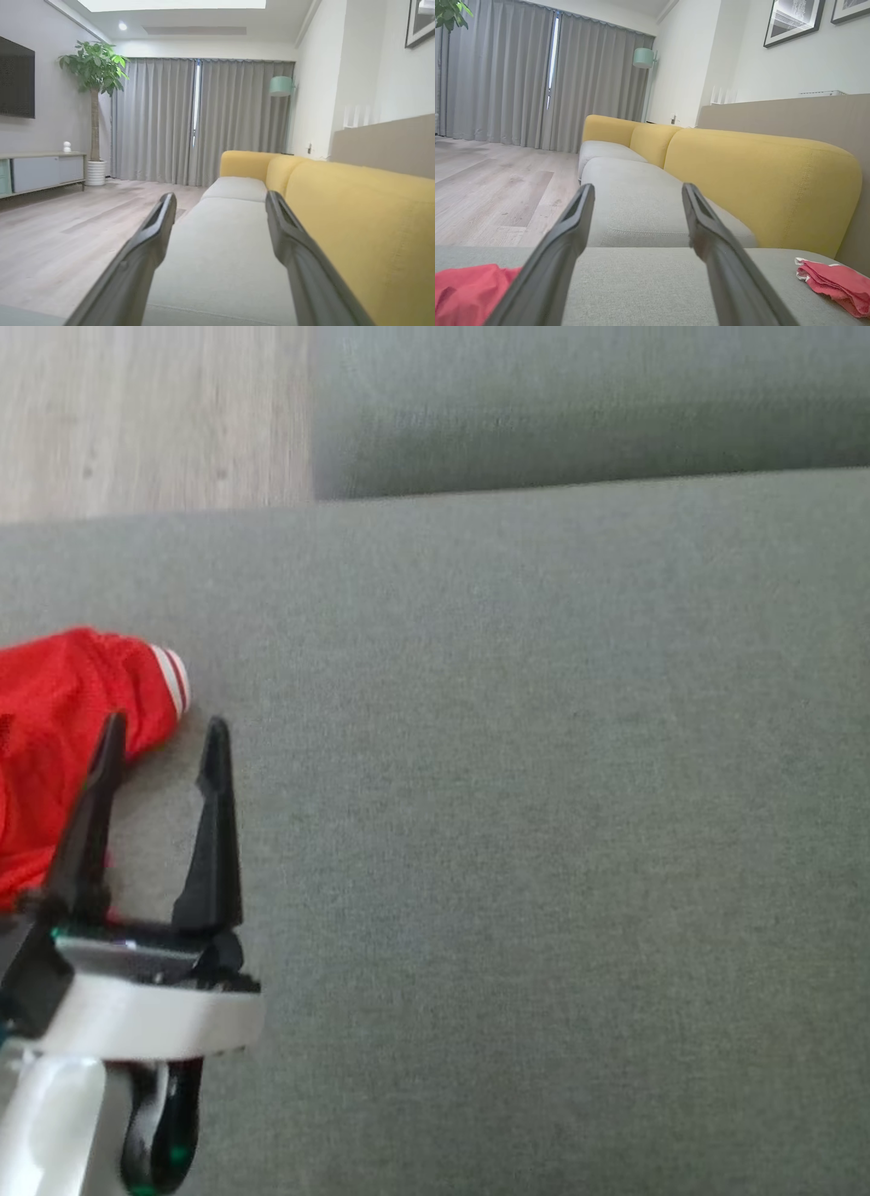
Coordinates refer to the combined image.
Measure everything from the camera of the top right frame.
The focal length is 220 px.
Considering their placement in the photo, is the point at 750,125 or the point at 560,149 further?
the point at 560,149

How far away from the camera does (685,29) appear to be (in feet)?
8.24

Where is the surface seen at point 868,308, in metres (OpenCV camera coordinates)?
(0.340, 0.228, 0.339)

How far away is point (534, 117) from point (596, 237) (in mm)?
3251

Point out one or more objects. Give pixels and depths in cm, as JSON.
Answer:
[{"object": "yellow backrest", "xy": [763, 181], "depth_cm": 84.4}]

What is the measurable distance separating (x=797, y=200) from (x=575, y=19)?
12.162 feet

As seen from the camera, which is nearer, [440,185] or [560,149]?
[440,185]

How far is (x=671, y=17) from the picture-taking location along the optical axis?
3.01 meters

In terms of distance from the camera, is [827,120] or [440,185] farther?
[440,185]

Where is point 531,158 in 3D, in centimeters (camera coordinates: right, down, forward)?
(-150.0, -6.0, 263.4)

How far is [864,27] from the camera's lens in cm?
113.3

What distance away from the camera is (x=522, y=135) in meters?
3.24

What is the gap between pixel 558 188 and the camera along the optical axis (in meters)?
1.78

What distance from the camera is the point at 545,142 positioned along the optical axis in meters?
3.36

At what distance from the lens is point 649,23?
349.9 cm

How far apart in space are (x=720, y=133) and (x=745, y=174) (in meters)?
0.38

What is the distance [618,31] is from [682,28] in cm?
127.6

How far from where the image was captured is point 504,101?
3.10 meters
